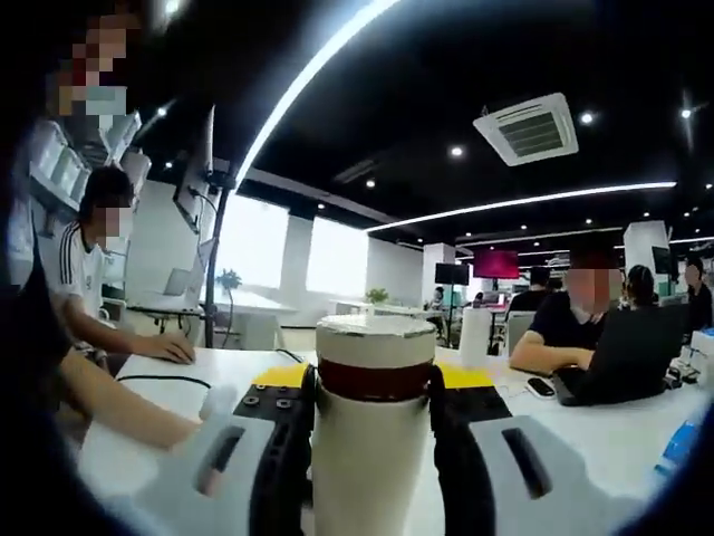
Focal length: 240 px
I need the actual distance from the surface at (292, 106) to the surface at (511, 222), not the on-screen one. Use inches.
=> 197.1 inches
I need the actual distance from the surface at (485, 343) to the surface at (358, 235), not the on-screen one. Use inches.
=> 225.6 inches
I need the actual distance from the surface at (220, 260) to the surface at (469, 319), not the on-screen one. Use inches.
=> 177.8 inches
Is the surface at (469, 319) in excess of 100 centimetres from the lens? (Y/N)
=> N
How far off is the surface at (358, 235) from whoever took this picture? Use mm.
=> 6272 millimetres
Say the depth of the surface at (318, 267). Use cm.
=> 537.1 centimetres
